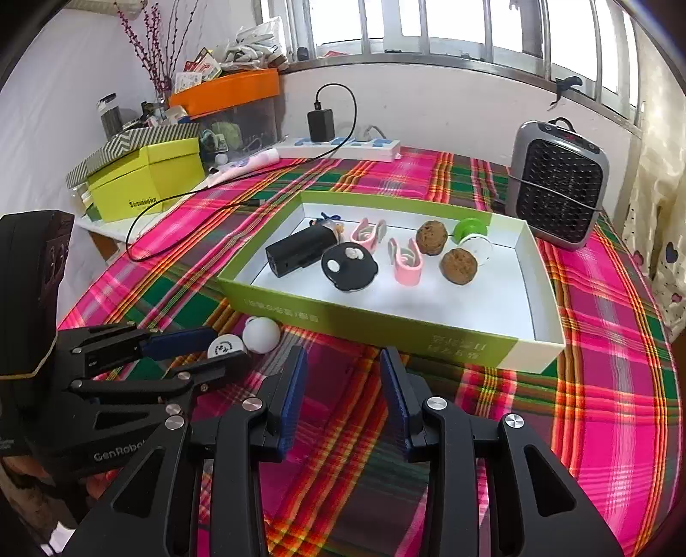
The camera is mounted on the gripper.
When you look at this photo, can you tell me which of the two, the surface at x=368, y=203 or the surface at x=236, y=214, is positioned farther away from the camera that took it?
A. the surface at x=236, y=214 B. the surface at x=368, y=203
A. the surface at x=236, y=214

Quick one: depth of the surface at x=181, y=169?
A. 63 cm B. 40 cm
B. 40 cm

Looking at this photo, what's the depth of the surface at x=362, y=392?
A. 8 cm B. 15 cm
B. 15 cm

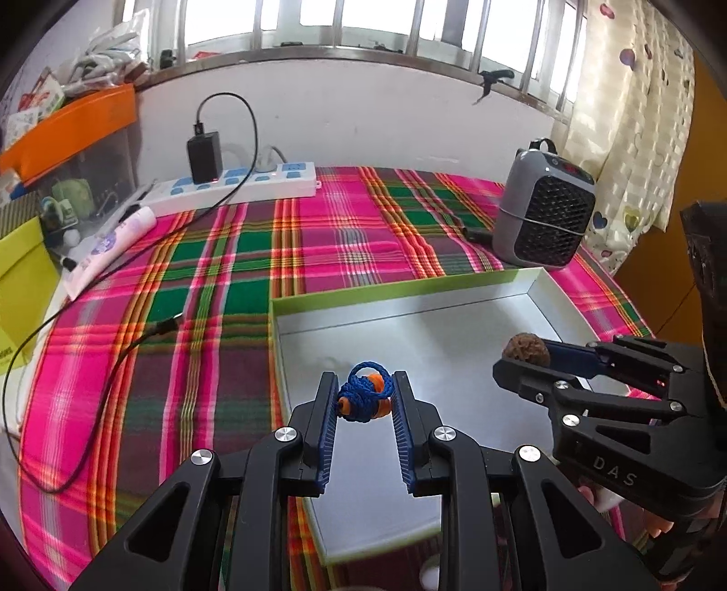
When you look at this photo, can you tell me which of the two, the surface at x=196, y=170 or the surface at x=365, y=274, is positioned farther away from the camera that took it?
A. the surface at x=365, y=274 B. the surface at x=196, y=170
B. the surface at x=196, y=170

Quick one: depth of the surface at x=205, y=289?
A. 11 cm B. 21 cm
B. 21 cm

Looking at this photo, what's the depth of the surface at x=430, y=263?
A. 26 cm B. 13 cm
A. 26 cm

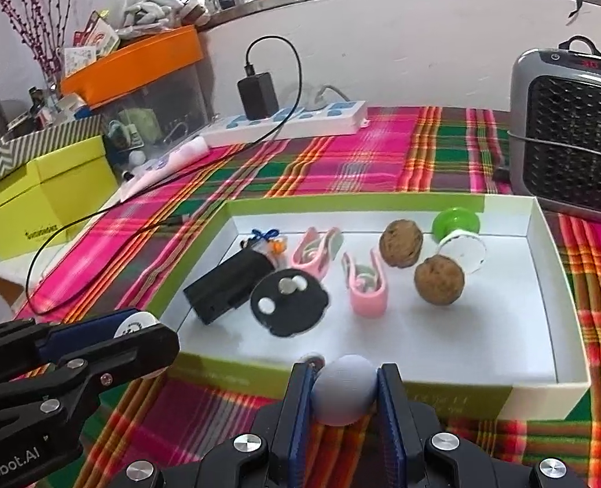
When you look at this photo, can you tell me which of the two, the surface at x=510, y=358 or the surface at x=366, y=251, is positioned farther away from the camera that took it?
A. the surface at x=510, y=358 B. the surface at x=366, y=251
B. the surface at x=366, y=251

Quick one: depth of the surface at x=98, y=217?
A. 85 cm B. 161 cm C. 45 cm
C. 45 cm

Looking at this photo, what's the depth of the surface at x=241, y=297?
A. 15 cm B. 9 cm C. 23 cm
C. 23 cm

